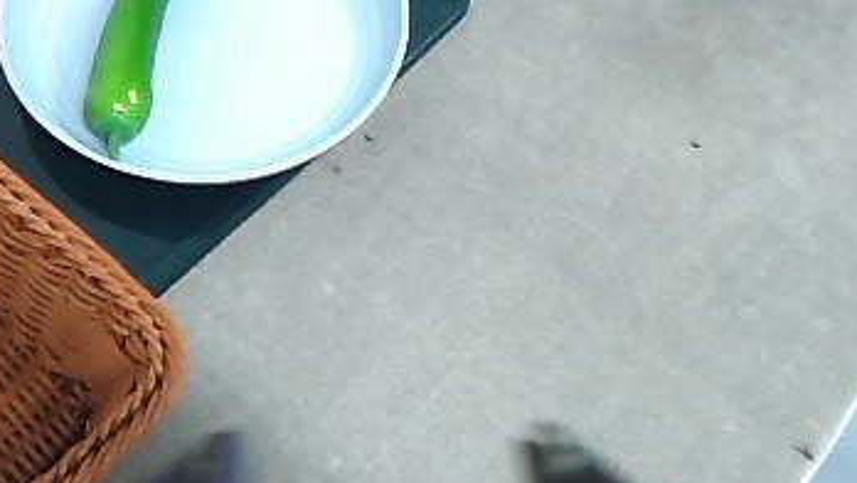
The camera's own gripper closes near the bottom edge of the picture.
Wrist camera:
Is the separation between the pepper at pixel x=116, y=99 and the tool tip below 100 centimeters? Yep.
Side of the dark green tray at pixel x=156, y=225 with respect to the end effector: left or right? left
fingertips to the dark green tray, forward component along the gripper's axis only in centimeters? Leave out the unit. 37.7
